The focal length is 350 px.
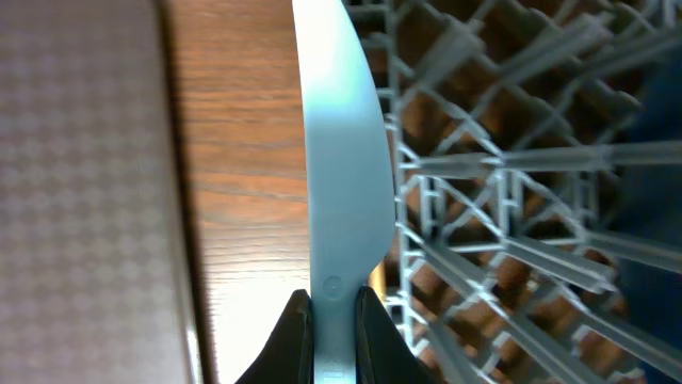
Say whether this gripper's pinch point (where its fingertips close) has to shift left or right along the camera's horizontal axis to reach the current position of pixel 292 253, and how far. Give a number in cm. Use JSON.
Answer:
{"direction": "left", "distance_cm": 3.0}

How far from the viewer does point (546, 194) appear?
8.85 inches

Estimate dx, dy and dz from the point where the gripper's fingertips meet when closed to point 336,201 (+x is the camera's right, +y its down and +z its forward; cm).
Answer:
(0.0, -3.2, -0.5)

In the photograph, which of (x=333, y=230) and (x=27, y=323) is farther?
(x=27, y=323)

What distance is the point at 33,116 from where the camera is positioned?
22.5 cm

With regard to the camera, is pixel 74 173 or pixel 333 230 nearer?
pixel 333 230

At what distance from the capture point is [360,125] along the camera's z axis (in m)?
0.089

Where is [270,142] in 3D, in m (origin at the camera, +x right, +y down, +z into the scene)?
(-0.045, -0.032, 0.231)

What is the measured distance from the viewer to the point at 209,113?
0.229m

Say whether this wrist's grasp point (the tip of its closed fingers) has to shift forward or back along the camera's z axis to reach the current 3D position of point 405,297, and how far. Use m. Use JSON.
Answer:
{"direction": "forward", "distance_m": 0.131}

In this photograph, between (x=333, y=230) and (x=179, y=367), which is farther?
(x=179, y=367)

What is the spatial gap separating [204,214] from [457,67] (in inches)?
7.61

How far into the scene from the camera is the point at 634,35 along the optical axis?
22.2cm

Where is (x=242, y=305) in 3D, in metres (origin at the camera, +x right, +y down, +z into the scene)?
(-0.065, 0.079, 0.236)

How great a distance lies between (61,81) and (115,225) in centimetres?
10.1

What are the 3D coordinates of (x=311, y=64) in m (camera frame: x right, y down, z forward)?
(-0.007, -0.032, 0.088)

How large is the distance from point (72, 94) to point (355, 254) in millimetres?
237

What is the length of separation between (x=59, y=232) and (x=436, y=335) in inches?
10.24

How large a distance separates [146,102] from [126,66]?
27mm

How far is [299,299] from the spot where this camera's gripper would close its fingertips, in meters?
0.016

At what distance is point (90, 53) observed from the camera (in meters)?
0.224

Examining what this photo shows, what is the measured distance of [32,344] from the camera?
233 mm

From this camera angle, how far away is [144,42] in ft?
0.732

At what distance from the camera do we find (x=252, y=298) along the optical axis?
0.774 feet

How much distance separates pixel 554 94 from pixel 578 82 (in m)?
0.017
